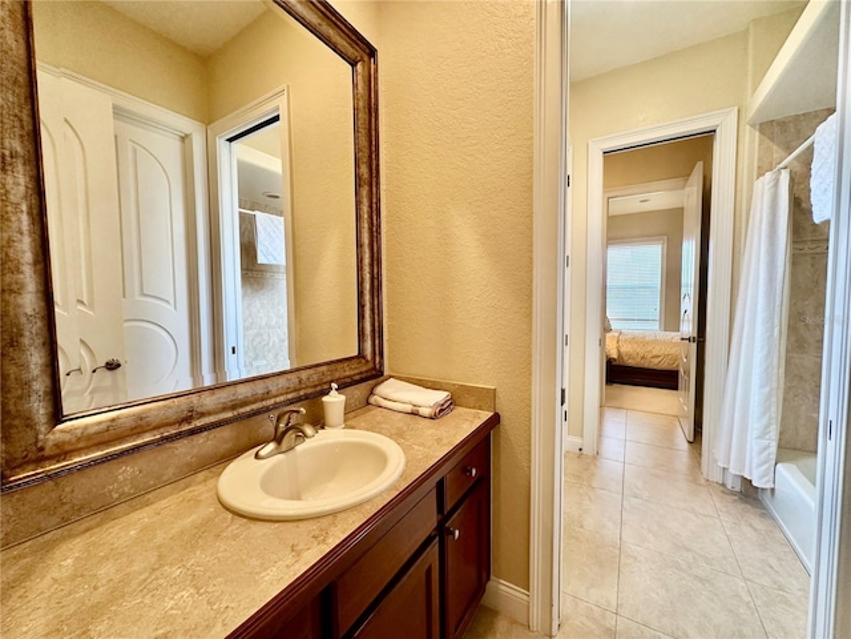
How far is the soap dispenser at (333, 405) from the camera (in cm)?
119.4
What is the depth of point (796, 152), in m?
1.828
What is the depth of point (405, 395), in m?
1.384
